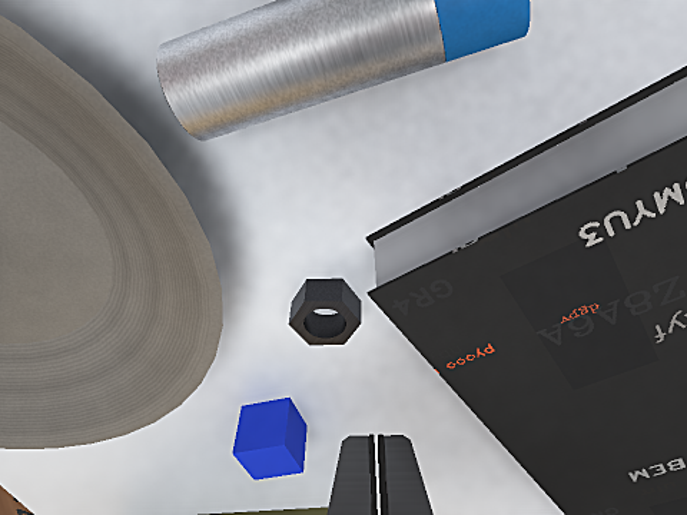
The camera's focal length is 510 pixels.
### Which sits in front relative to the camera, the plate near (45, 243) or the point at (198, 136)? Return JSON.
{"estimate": "point at (198, 136)"}

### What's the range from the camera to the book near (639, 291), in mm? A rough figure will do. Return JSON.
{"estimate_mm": 126}

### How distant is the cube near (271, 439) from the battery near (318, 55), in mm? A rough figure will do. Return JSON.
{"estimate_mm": 137}

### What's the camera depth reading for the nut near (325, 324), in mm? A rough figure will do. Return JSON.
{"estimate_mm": 163}

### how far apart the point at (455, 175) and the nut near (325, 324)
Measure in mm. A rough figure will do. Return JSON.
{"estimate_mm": 63}

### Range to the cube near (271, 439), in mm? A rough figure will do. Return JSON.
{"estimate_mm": 183}

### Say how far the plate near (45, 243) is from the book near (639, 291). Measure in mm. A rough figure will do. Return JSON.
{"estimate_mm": 159}

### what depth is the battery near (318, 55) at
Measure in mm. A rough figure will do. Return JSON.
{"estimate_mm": 94}

